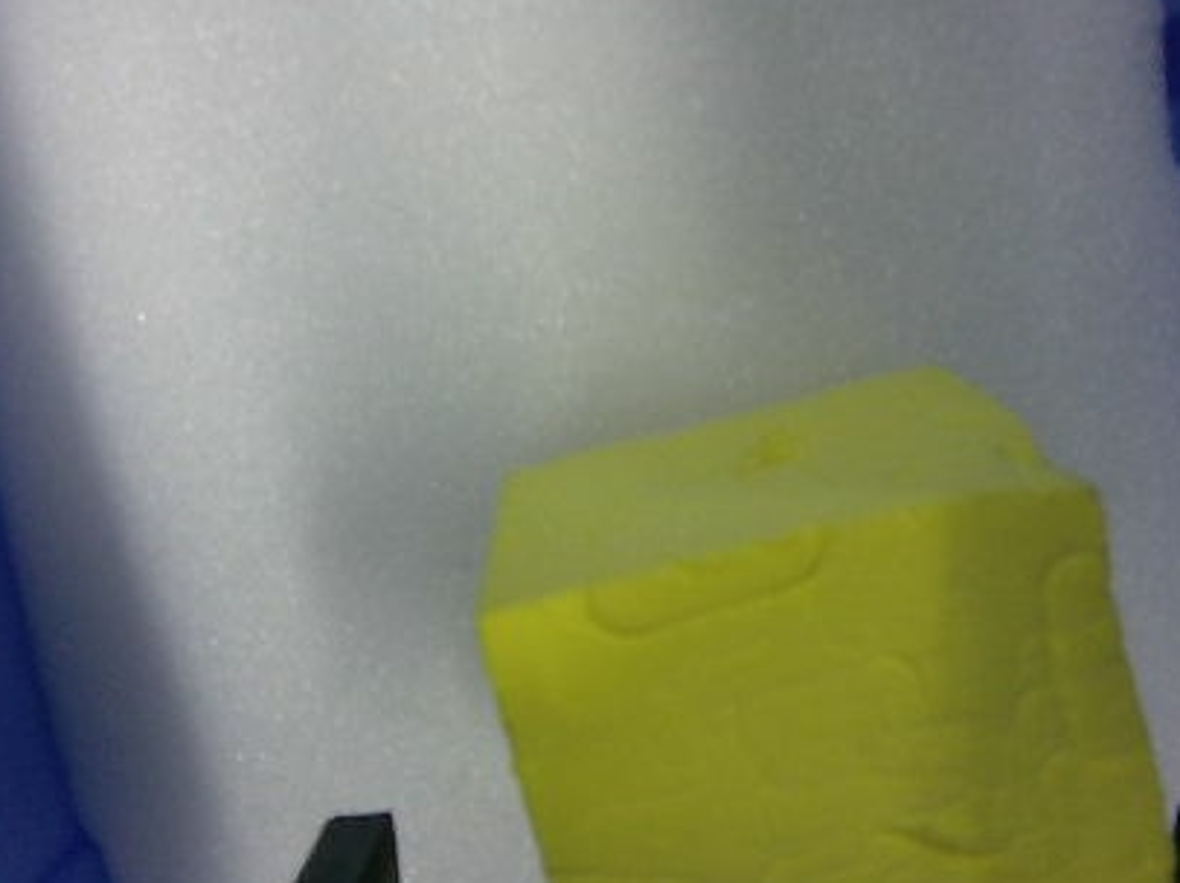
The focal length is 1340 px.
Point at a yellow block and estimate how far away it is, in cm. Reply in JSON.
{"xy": [818, 742], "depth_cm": 13.0}
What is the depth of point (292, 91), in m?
0.182
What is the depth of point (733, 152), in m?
0.185
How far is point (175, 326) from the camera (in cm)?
18.3
